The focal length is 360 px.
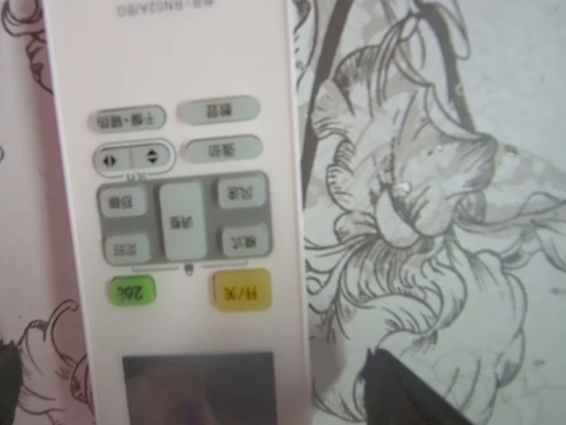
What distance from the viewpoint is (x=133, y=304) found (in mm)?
83

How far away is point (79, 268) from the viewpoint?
8.0cm

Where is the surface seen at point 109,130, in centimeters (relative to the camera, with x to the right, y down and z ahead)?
(-3.9, -1.7, 7.3)

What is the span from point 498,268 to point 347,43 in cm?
6.9

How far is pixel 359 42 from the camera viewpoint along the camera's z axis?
96mm

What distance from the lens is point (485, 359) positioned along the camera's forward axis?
0.405ft

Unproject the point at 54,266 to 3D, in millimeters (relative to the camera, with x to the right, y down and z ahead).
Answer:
(-66, 15, 95)

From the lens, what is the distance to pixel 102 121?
0.07m

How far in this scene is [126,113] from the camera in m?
0.07

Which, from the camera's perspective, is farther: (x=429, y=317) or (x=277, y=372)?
(x=429, y=317)

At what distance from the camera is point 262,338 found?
9.2cm

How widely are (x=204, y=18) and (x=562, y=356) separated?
0.416 ft

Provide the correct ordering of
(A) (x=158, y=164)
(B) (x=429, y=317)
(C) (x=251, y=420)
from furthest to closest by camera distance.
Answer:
(B) (x=429, y=317) > (C) (x=251, y=420) > (A) (x=158, y=164)

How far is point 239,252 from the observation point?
8.5cm

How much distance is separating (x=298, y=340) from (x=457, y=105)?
0.07 metres

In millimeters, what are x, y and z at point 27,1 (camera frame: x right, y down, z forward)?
(-67, -52, 78)

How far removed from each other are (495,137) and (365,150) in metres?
0.03

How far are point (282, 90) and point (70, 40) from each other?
48mm

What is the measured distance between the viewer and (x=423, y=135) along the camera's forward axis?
0.10m

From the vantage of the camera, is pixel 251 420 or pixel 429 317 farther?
pixel 429 317

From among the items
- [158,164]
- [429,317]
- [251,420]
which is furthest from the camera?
[429,317]

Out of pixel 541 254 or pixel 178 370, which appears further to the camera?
pixel 541 254
